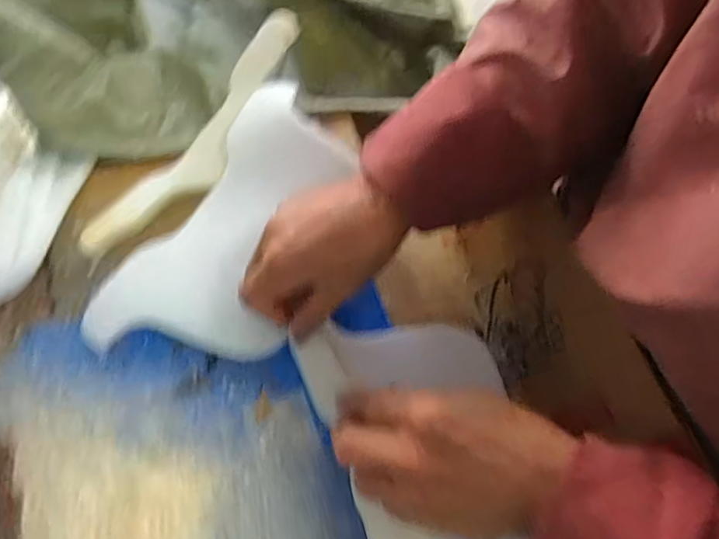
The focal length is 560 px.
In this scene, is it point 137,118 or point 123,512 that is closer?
point 123,512

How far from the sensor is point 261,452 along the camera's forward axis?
38.8 cm

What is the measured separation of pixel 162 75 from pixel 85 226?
188 millimetres

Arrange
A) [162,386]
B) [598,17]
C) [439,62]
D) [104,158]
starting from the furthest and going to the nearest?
[439,62], [104,158], [162,386], [598,17]

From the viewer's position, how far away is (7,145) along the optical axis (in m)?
0.36

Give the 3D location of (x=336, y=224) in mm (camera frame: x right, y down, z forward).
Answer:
(-14, -28, 348)

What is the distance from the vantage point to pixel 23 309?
16.24 inches

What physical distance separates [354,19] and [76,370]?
618 millimetres

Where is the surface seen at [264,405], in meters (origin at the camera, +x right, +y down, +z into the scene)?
(-0.068, 0.097, 0.401)

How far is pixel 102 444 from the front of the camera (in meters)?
0.37

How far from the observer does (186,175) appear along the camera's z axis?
18.25 inches

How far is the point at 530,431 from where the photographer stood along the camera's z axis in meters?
0.30

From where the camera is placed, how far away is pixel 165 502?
36.4cm

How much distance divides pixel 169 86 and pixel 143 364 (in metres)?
0.28

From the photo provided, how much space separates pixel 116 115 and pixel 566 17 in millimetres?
372

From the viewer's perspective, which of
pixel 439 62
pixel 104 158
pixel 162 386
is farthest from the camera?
pixel 439 62

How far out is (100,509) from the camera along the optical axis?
355mm

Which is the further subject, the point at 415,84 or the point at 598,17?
the point at 415,84

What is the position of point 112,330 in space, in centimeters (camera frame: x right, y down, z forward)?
(-17.6, 4.4, 40.2)

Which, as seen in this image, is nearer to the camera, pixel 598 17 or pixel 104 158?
pixel 598 17

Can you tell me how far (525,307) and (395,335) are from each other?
0.11m

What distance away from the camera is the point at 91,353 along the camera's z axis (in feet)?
1.30

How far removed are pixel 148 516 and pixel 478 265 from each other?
0.33 meters
